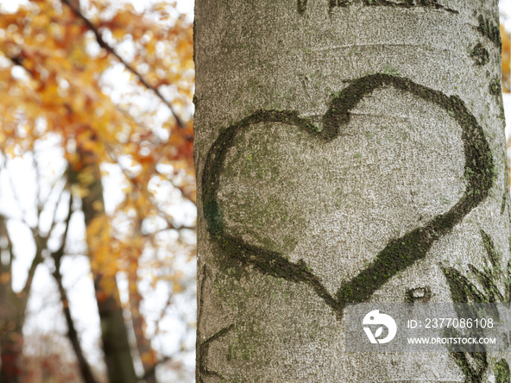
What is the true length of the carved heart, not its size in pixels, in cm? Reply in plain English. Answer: The length of the carved heart is about 28.0 centimeters.
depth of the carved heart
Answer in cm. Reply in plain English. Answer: The camera is separated from the carved heart by 56.1 centimeters.
